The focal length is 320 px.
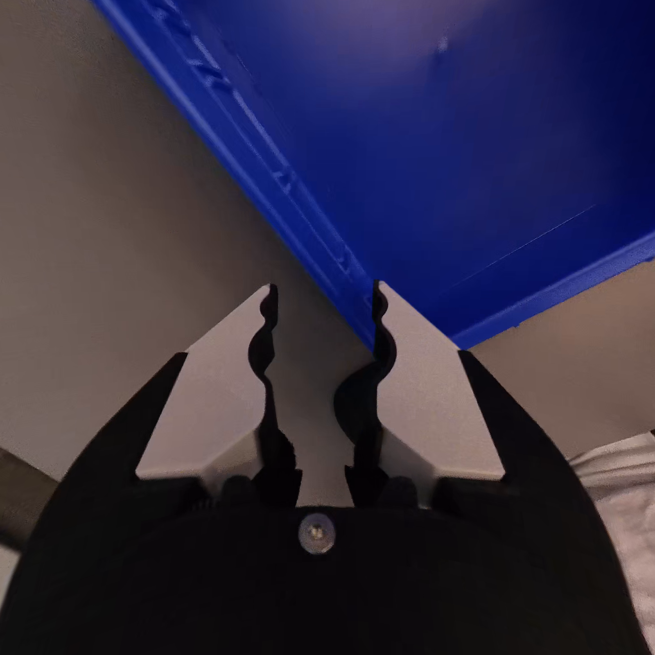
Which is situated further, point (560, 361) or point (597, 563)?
point (560, 361)

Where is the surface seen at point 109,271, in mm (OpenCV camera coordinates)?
(-165, -43, 237)

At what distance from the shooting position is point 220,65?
0.164 metres

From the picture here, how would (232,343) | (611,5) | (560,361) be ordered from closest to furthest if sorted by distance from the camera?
(232,343)
(611,5)
(560,361)

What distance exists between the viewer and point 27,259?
0.766 feet

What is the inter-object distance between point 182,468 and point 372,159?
0.194m

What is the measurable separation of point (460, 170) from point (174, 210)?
0.191m

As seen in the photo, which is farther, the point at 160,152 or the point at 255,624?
the point at 160,152

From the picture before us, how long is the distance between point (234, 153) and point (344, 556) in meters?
0.123

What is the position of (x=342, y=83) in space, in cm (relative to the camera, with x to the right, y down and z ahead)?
(0.9, -13.9, 17.3)

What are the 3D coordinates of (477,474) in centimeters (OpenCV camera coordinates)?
(2.9, 2.9, 6.3)

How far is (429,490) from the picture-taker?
0.066 m

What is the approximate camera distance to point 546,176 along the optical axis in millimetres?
196

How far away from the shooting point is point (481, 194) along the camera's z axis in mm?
202

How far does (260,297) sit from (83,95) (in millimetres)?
183

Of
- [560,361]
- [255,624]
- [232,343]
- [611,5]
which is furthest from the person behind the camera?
[560,361]

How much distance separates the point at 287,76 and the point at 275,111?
0.019 meters

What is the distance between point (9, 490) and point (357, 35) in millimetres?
2362

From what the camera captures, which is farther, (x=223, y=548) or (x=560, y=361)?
(x=560, y=361)

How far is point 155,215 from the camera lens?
214mm

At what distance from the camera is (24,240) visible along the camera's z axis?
0.226 metres

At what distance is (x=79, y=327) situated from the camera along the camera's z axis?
0.264 m

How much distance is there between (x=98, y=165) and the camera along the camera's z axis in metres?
0.199
